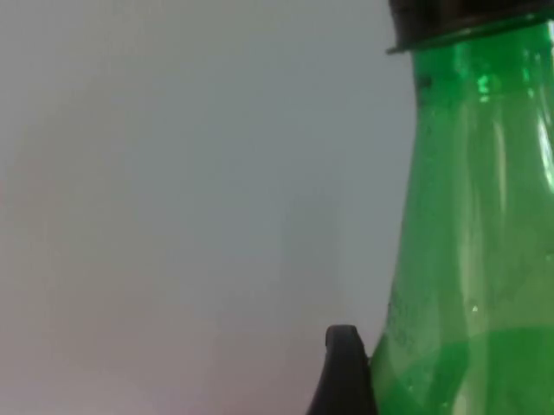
Operator: Need the farther of the surface at column 22, row 322 and the surface at column 16, row 107 from the camera.
Robot: surface at column 22, row 322
Operator: Need the farther of the surface at column 189, row 194 and the surface at column 40, row 377 from the camera.
Robot: surface at column 40, row 377
Operator: How far does the camera sit from the surface at column 119, row 328? (in inches) Leave out the unit.
Robot: 11.9
Operator: Find the depth of the surface at column 298, row 285. (in inches) Leave out the unit.
Robot: 11.8
